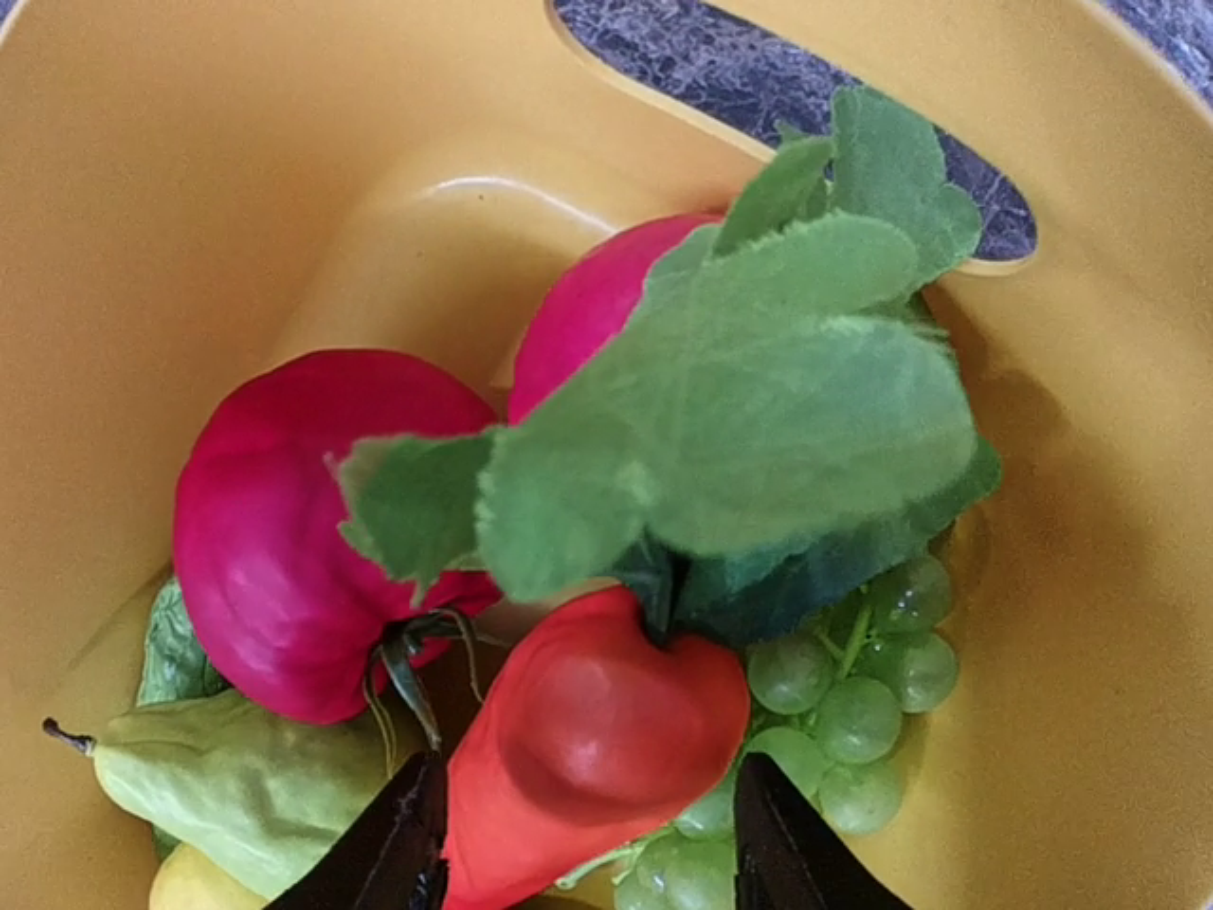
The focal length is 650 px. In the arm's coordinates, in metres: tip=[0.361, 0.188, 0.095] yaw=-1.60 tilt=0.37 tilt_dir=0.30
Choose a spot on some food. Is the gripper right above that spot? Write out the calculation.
Food: pixel (603, 730)
Going straight down, the gripper lands at: (591, 786)
Gap right in the picture ≈ 0.002 m
Gap up in the picture ≈ 0.010 m
Picture right, in the arm's axes = (cos(yaw), sin(yaw)) = (cos(-1.60), sin(-1.60)) = (-0.029, -1.000)
Picture up, in the arm's axes = (-sin(yaw), cos(yaw)) = (1.000, -0.029)
Move = gap right × picture right + gap up × picture up = 0.002 × (-0.029, -1.000) + 0.010 × (1.000, -0.029) = (0.010, -0.002) m
Goal = tip + move = (0.361, 0.188) + (0.010, -0.002) = (0.371, 0.186) m
Length of the move = √(0.010² + (-0.002)²) = 0.010 m
Lined up (within 0.02 m)? 0.010 < 0.02, so yes
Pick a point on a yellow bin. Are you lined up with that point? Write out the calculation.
Yellow bin: pixel (247, 184)
Going straight down, the gripper lands at: (591, 786)
Gap right in the picture ≈ -0.075 m
Gap up in the picture ≈ 0.107 m
Picture right, in the arm's axes = (cos(yaw), sin(yaw)) = (cos(-1.60), sin(-1.60)) = (-0.029, -1.000)
Picture up, in the arm's axes = (-sin(yaw), cos(yaw)) = (1.000, -0.029)
Move = gap right × picture right + gap up × picture up = -0.075 × (-0.029, -1.000) + 0.107 × (1.000, -0.029) = (0.109, 0.072) m
Goal = tip + move = (0.361, 0.188) + (0.109, 0.072) = (0.470, 0.260) m
Length of the move = √(0.109² + 0.072²) = 0.131 m
Lined up (within 0.02 m)? 0.131 ≥ 0.02, so no
